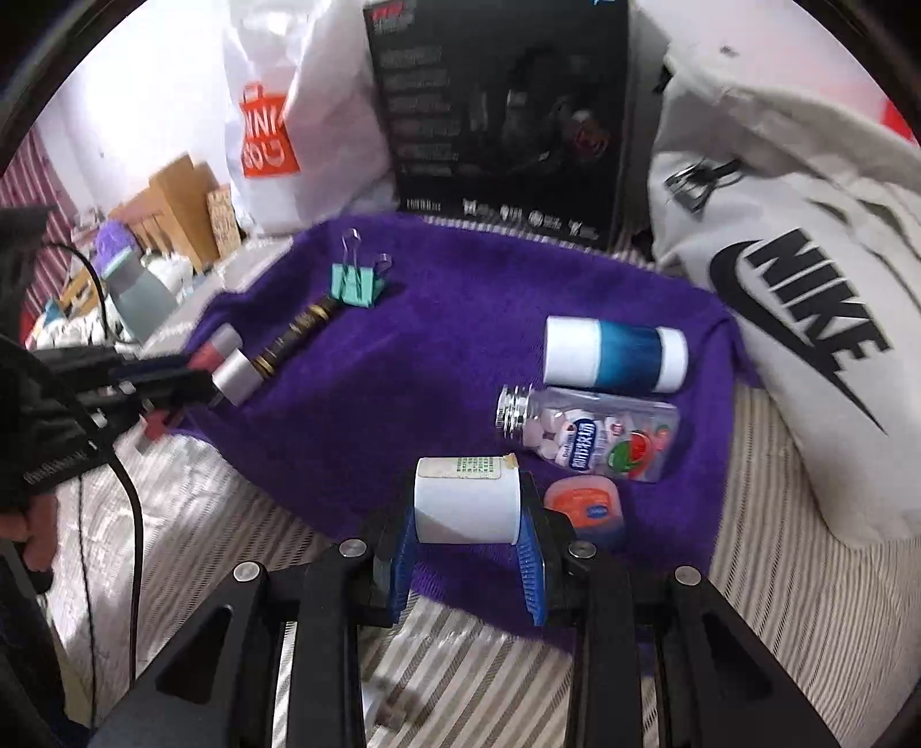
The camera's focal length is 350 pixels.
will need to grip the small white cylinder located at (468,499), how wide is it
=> about 1.2 in
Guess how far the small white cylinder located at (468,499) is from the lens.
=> about 3.9 in
